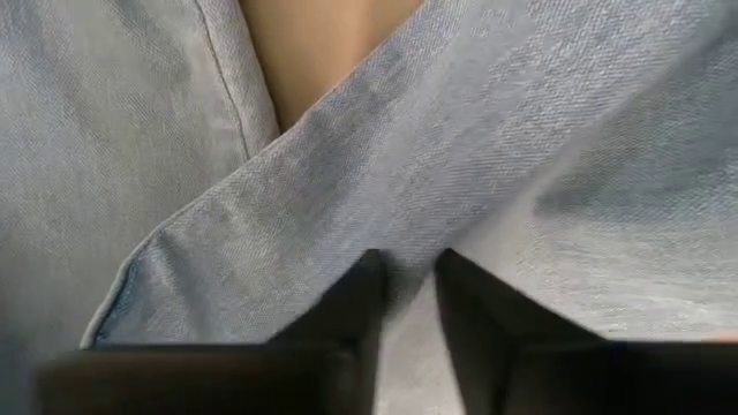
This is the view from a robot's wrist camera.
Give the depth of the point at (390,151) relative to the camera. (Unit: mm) 117 mm
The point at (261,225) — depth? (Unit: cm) 13.3 cm
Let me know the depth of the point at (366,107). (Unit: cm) 11.8 cm
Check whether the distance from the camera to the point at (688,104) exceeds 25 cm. no
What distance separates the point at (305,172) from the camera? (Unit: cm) 12.4 cm
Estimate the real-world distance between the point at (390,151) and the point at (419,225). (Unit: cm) 2.5 cm
